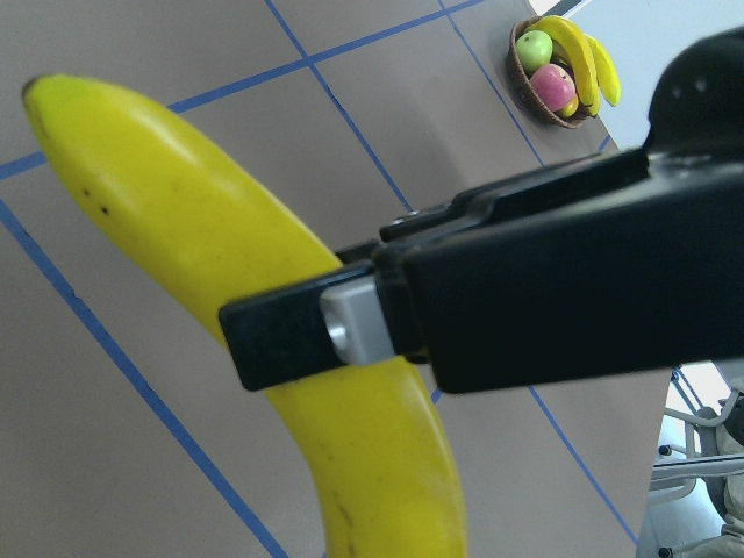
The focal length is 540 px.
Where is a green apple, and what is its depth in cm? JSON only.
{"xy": [536, 43], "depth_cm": 98.6}
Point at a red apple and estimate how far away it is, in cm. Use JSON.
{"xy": [551, 81], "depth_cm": 97.7}
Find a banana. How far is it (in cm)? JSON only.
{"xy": [174, 202], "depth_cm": 12.9}
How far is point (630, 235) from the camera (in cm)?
8.7
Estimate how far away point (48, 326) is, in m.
0.377
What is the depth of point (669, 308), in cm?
8.8
